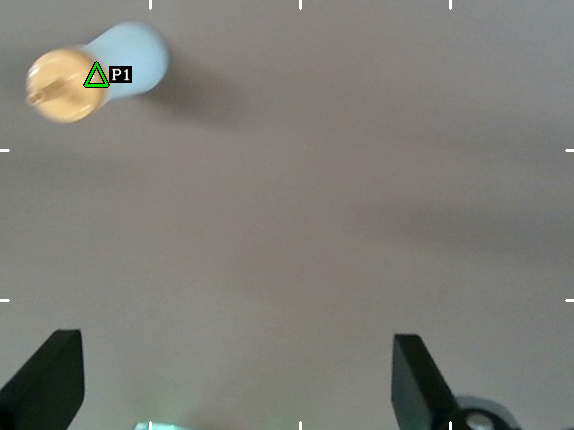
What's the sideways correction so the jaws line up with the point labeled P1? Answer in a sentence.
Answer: The left-right offset of the point labeled P1 with respect to the end effector is 11.8 cm to the left.
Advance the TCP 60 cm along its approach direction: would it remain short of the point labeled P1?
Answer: no
